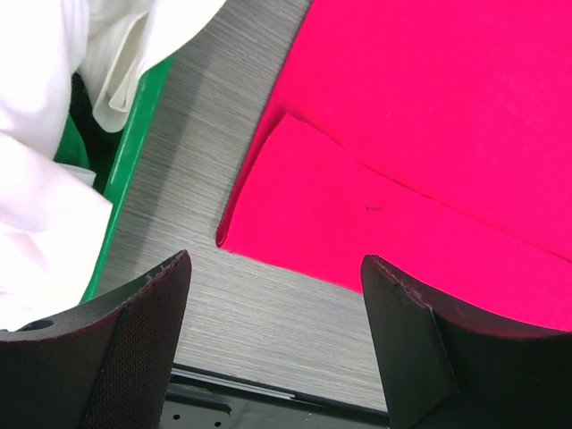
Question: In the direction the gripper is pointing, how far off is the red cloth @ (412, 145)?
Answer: About 155 mm.

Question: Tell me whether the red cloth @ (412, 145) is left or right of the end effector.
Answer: Looks like right.

